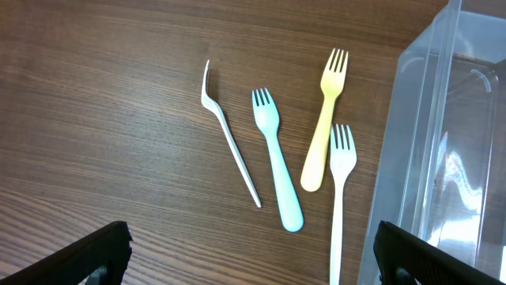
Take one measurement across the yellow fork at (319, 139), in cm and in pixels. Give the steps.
Physical span ≈ 16.6 cm
Endpoints: (309, 191), (339, 49)
Span in pixels = √((339 - 309)² + (191 - 49)²) = 145 px
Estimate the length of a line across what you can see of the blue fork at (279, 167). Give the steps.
Physical span ≈ 15.6 cm
Endpoints: (259, 89), (296, 230)
Span in pixels = √((296 - 259)² + (230 - 89)²) = 146 px
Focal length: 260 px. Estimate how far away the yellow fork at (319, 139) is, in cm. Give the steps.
Distance = focal length · physical span / span in pixels = 260 · 16.6 / 145 = 29.8 cm
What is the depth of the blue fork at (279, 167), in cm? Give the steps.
Distance = focal length · physical span / span in pixels = 260 · 15.6 / 146 = 27.8 cm
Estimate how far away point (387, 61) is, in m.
0.29
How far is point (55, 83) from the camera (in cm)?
29.6
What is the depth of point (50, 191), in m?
0.28
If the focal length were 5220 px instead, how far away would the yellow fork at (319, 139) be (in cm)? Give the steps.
Distance = focal length · physical span / span in pixels = 5220 · 16.6 / 145 = 597.6 cm
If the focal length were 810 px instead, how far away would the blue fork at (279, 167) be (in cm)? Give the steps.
Distance = focal length · physical span / span in pixels = 810 · 15.6 / 146 = 86.5 cm
